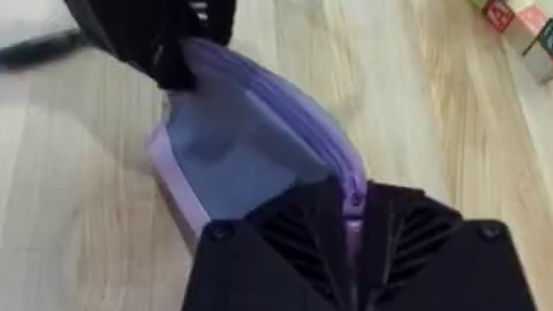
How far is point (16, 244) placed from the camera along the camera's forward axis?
370mm

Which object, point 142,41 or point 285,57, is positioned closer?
point 142,41

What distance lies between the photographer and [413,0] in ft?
1.704

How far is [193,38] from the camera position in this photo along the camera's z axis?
315 millimetres

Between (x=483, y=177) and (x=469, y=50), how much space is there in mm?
138

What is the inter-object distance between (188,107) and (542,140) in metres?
0.320

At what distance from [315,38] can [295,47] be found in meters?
0.023

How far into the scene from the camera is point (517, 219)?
1.377ft

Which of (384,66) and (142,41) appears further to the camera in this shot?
(384,66)

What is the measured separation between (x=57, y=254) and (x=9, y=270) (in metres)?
0.028

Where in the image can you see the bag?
(238,151)

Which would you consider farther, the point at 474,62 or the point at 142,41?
the point at 474,62

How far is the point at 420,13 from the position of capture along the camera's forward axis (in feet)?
1.680

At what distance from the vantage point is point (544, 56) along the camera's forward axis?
47.5 centimetres

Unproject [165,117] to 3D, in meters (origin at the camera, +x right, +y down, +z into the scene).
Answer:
(-0.074, -0.026, 0.380)

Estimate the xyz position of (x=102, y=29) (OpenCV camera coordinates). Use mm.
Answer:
(-86, -63, 283)

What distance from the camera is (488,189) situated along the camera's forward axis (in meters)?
0.431

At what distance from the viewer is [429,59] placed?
1.596ft
